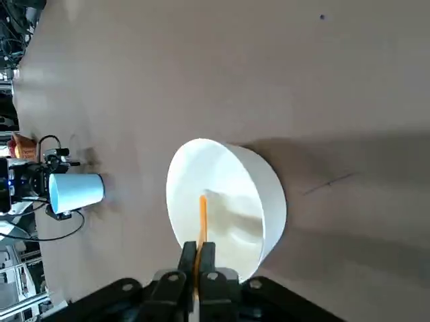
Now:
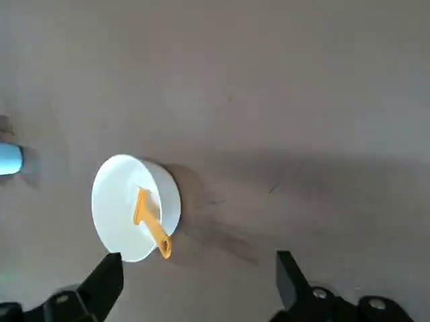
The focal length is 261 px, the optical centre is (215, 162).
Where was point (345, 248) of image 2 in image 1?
out of view
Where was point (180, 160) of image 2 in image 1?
[270, 132]
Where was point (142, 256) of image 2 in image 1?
[246, 275]
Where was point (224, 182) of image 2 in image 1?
[351, 142]
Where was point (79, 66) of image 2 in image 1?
[132, 69]
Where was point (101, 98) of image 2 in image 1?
[159, 93]
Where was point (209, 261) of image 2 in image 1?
[352, 272]
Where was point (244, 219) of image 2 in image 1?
[406, 192]
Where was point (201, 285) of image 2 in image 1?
[345, 312]
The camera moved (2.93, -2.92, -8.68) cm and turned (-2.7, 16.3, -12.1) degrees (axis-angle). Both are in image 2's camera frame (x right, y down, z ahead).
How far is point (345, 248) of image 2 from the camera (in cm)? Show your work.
Same point in image 1: out of view, so can't triangulate
Estimated depth ~ 21.3 cm
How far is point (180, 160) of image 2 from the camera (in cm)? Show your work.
Same point in image 1: (270, 132)
Lens distortion: small
With the camera's turn undone = (270, 132) rotated by (2.7, -16.3, 12.1) degrees = (202, 125)
Shift in y = 125 - 160 = -35 px
Pixels from centre = 125 - 162 = -37 px
Depth = (focal length * move down - pixels from centre * move ahead) / shift = (261 * (-2.92) - (-37) * (-8.68)) / (-35) = (-762.12 - 321.16) / (-35) = -1083.28 / (-35) = 31.0 cm
